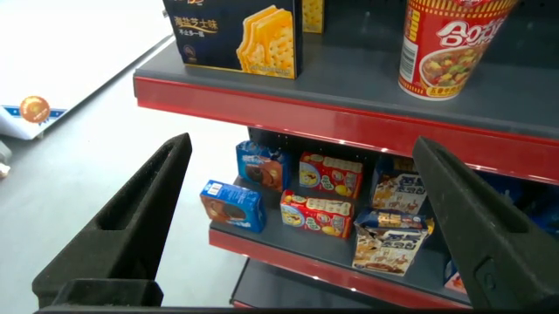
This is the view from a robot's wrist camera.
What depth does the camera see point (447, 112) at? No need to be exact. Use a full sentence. The distance from the camera to point (447, 112) is 0.3 metres.
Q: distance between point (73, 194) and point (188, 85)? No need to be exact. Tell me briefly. Straight-line distance, point (73, 194) to point (188, 85): 1.6 metres.
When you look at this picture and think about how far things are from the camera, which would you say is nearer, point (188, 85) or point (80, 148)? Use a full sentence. Out of point (188, 85) and point (80, 148), closest to the camera is point (188, 85).
